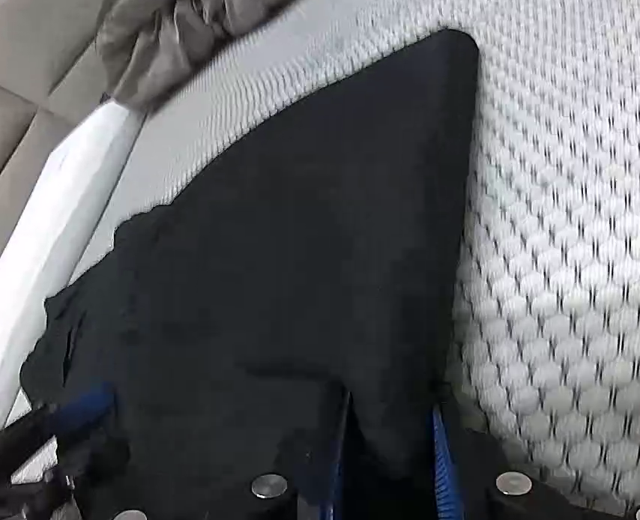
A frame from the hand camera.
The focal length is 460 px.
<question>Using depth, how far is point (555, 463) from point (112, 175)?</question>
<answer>Approximately 31.1 inches</answer>
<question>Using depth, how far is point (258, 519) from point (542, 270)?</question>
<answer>Approximately 4.3 inches</answer>
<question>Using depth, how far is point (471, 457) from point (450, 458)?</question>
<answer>Approximately 0.2 inches</answer>
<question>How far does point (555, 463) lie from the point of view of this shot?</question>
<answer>Approximately 4.0 inches</answer>
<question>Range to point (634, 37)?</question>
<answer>Approximately 5.6 inches</answer>
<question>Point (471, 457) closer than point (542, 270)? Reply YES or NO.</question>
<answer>YES</answer>
